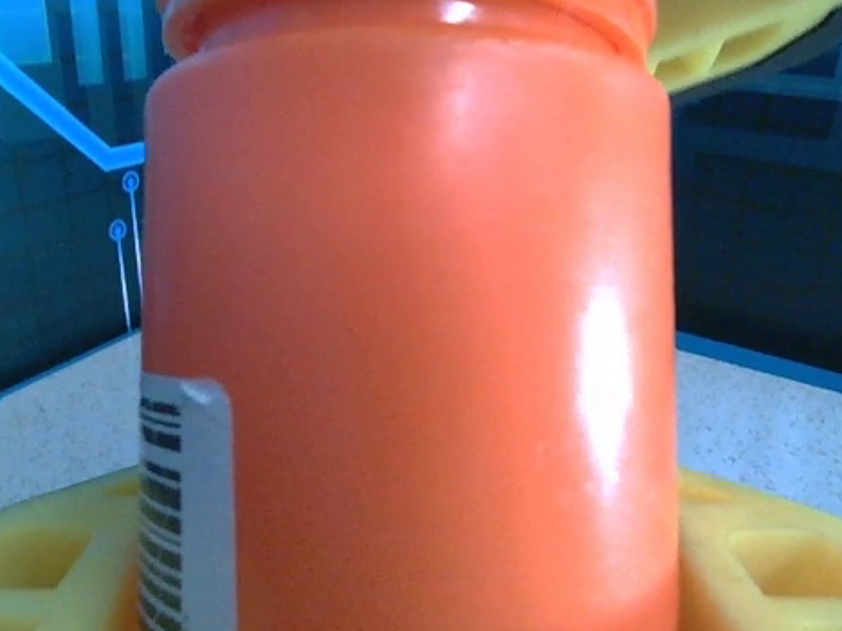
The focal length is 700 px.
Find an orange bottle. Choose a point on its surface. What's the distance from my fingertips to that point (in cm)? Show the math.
Where the fingertips would meet: pixel (411, 496), depth ≈ 9.3 cm
Orange bottle: pixel (408, 121), depth ≈ 5.0 cm
Forward = object depth − fingertip depth = 5.0 − 9.3 = -4.3 cm
Right of the fingertips ≈ -0.1 cm
Down from the fingertips ≈ -4.3 cm
Straight-line distance = √(forward² + right² + down²) = √((-4.3)² + (-0.1)² + (-4.3)²) = 6.1 cm
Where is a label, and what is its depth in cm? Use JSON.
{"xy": [188, 599], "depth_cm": 5.4}
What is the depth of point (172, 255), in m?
0.06
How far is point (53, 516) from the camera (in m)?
0.07
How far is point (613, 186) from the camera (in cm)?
5.7
